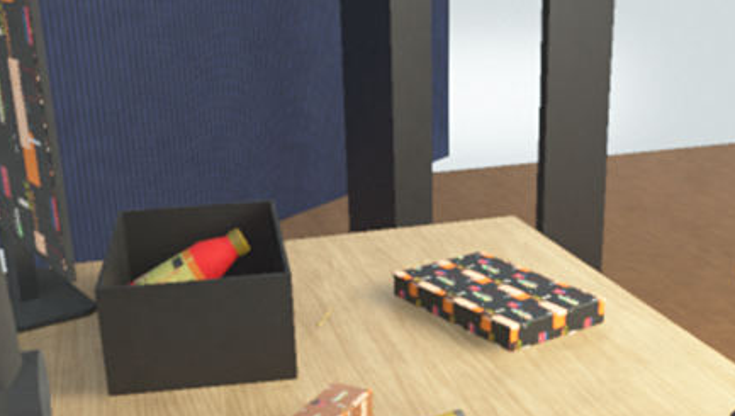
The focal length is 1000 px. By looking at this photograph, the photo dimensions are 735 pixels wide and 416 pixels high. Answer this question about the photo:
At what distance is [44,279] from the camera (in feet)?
4.50

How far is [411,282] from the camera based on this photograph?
1.26 meters

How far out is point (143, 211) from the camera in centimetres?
128.7

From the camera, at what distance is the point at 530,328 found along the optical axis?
111.8cm

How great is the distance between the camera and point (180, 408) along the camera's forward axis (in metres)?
1.00

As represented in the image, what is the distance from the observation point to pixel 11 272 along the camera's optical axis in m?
1.30

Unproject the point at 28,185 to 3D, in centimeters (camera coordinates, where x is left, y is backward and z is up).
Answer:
(37.6, -110.7, 2.4)

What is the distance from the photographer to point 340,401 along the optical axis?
0.92 metres

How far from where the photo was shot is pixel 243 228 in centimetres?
131.3

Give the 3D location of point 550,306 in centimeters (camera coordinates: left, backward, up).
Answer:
(-21.2, -115.7, -11.4)

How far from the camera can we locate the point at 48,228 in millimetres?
1073
